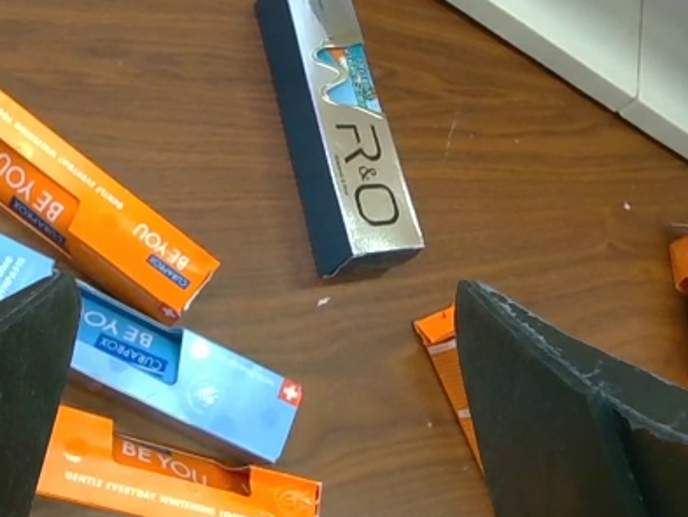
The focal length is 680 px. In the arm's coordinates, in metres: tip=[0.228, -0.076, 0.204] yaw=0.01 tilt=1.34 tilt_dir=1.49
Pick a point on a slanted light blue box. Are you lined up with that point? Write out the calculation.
Slanted light blue box: pixel (107, 342)
Spot straight below the gripper: (111, 417)
Offset right in the picture ≈ -0.010 m
Offset up in the picture ≈ 0.027 m
Picture right, in the arm's axes = (cos(yaw), sin(yaw)) = (cos(0.01), sin(0.01)) = (1.000, 0.010)
Picture up, in the arm's axes = (-sin(yaw), cos(yaw)) = (-0.010, 1.000)
Move = offset right * picture right + offset up * picture up = -0.010 * (1.000, 0.010) + 0.027 * (-0.010, 1.000) = (-0.010, 0.027) m
Goal = tip + move = (0.228, -0.076) + (-0.010, 0.027) = (0.218, -0.049) m
Distance to move = sqrt((-0.010)^2 + 0.027^2) = 0.029 m
Lined up (within 0.02 m)? 0.029 >= 0.02, so no
